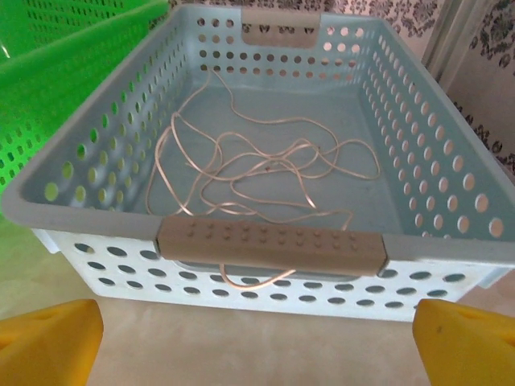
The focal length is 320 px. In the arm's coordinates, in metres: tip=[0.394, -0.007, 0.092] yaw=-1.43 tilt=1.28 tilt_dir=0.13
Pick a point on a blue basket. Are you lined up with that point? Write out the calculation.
Blue basket: at (273, 242)
Where the gripper would land if it went straight down: below the picture
Offset right in the picture ≈ 0.004 m
Offset up in the picture ≈ 0.024 m
Picture right, in the arm's axes = (cos(yaw), sin(yaw)) = (cos(-1.43), sin(-1.43)) = (0.140, -0.990)
Picture up, in the arm's axes = (-sin(yaw), cos(yaw)) = (0.990, 0.140)
Move = offset right × picture right + offset up × picture up = 0.004 × (0.140, -0.990) + 0.024 × (0.990, 0.140) = (0.024, -0.001) m
New position = tip + move = (0.394, -0.007) + (0.024, -0.001) = (0.418, -0.008) m
Length of the move = √(0.024² + (-0.001)²) = 0.024 m
Lined up (within 0.02 m)? 0.024 ≥ 0.02, so no
